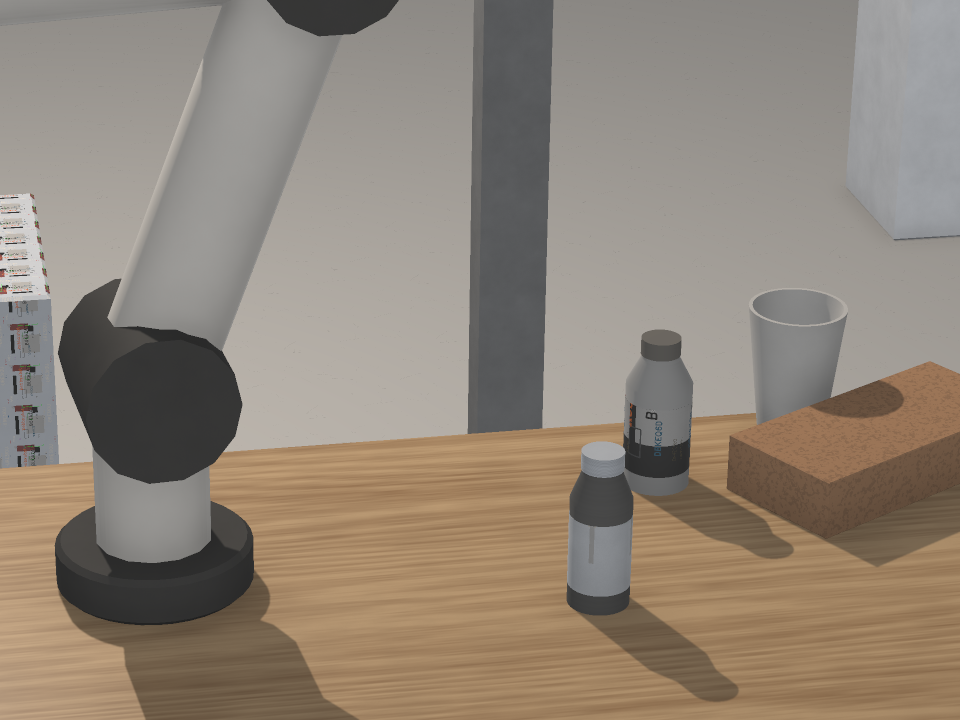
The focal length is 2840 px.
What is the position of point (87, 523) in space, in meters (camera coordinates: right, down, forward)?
(-0.277, 0.115, 2.006)

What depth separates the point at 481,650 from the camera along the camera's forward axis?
6.300 ft

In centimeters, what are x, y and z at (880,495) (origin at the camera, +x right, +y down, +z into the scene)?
(29.6, 10.0, 210.1)

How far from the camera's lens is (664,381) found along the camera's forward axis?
6.901 feet

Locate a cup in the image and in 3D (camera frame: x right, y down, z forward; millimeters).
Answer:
(794, 348), at (242, -9, 2190)

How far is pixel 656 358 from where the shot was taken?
2.102 meters

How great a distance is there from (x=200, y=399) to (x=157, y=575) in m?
0.132

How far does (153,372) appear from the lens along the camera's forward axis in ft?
6.159

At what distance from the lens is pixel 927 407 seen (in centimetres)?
217.9

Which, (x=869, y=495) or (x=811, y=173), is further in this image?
(x=811, y=173)

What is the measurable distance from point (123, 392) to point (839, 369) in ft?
8.224

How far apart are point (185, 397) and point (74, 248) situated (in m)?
2.815

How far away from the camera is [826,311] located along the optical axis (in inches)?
88.21

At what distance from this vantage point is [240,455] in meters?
2.189

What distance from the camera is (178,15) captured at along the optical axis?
583.8 cm

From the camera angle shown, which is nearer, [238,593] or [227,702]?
[227,702]

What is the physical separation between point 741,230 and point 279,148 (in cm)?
297.1

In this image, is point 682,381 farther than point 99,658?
Yes
